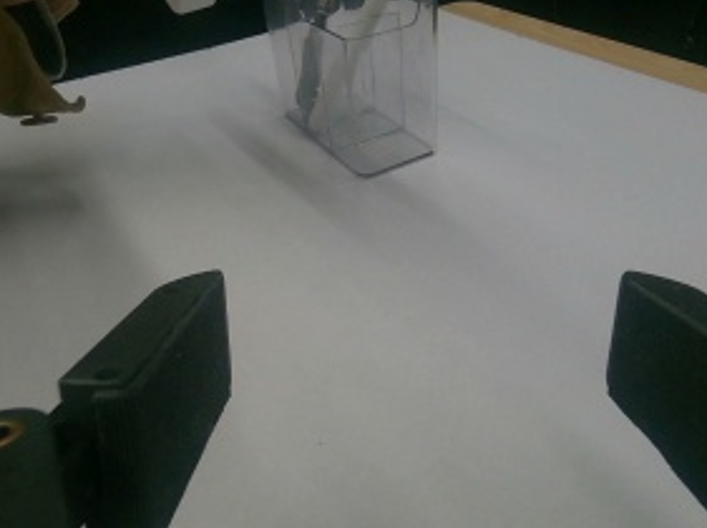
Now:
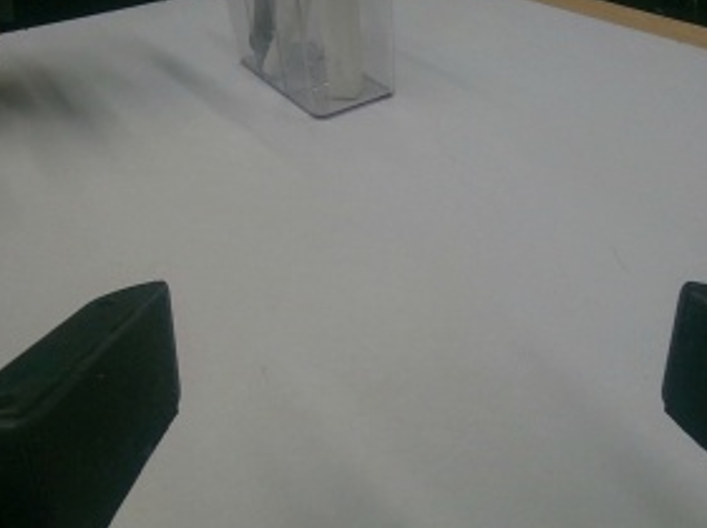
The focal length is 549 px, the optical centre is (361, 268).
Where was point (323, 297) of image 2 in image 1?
[371, 361]
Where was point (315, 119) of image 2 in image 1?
[359, 177]
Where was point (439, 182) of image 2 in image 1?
[480, 243]
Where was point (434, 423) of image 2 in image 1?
[481, 496]
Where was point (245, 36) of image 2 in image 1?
[291, 91]
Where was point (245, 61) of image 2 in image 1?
[290, 115]
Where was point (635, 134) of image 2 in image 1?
[673, 197]
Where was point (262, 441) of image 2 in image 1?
[317, 507]
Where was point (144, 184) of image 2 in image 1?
[198, 239]
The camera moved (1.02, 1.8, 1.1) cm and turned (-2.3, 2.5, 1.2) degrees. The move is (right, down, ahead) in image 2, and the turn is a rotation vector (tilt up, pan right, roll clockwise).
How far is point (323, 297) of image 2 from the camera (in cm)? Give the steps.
In image 1: (371, 361)
Lens distortion: small
Corrected for the turn = (371, 361) rotated by (2.3, -2.5, -1.2) degrees = (349, 338)
Parallax in y = 338 - 297 = 41 px
Pixels from centre = 338 - 268 = 70 px
Depth = (focal length * move down - pixels from centre * move ahead) / parallax = (549 * 1.8 - 70 * 1.1) / 41 = (988.2 - 77) / 41 = 911.2 / 41 = 22.2 cm
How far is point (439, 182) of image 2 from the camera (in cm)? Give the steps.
In image 1: (480, 243)
Lens distortion: small
Corrected for the turn = (480, 243) rotated by (2.3, -2.5, -1.2) degrees = (455, 219)
Parallax in y = 219 - 182 = 37 px
Pixels from centre = 219 - 268 = -49 px
Depth = (focal length * move down - pixels from centre * move ahead) / parallax = (549 * 1.8 - (-49) * 1.1) / 37 = (988.2 - (-53.9)) / 37 = 1042.1 / 37 = 28.2 cm
